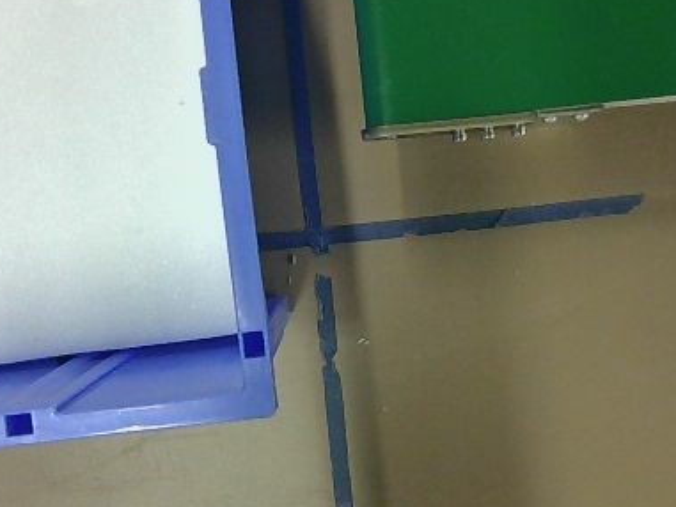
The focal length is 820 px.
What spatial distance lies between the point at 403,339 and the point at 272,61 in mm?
170

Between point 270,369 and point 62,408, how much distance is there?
0.292 feet

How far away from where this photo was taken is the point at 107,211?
424 millimetres

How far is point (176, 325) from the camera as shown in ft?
1.389

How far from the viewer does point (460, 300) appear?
457mm

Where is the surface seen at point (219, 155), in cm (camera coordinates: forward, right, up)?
(33.1, -4.8, 4.0)

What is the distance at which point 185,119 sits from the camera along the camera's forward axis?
1.388 ft

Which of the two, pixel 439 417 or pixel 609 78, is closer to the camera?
pixel 609 78

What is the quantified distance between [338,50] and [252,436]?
0.221m

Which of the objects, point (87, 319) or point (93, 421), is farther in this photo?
point (87, 319)

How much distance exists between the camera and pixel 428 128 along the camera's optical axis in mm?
386

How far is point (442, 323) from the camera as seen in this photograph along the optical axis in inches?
18.04

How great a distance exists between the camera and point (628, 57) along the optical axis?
1.253 ft

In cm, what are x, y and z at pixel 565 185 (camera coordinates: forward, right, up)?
(45.2, 12.6, 3.8)

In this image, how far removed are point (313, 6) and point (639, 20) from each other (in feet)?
0.556

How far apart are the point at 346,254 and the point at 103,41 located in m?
0.169

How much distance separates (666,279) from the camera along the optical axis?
45.5 centimetres

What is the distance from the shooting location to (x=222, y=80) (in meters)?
0.329

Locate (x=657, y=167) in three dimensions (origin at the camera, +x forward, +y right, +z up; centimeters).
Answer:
(45.1, 17.6, 4.8)

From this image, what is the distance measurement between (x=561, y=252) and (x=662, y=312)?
0.067 m
